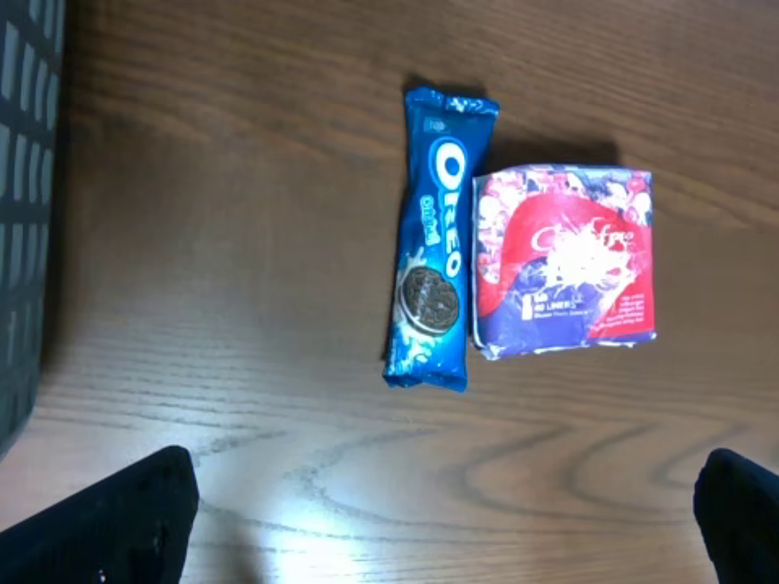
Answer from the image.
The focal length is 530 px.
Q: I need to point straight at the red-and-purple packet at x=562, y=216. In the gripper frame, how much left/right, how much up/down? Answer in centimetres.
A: right: 7.7 centimetres, down: 3.2 centimetres
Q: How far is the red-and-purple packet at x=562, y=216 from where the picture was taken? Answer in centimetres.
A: approximately 33.7 centimetres
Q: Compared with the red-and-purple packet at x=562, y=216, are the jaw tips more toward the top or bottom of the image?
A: bottom
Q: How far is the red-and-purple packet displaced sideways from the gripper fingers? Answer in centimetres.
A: right: 7.7 centimetres
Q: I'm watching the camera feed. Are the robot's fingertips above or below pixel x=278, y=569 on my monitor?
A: above
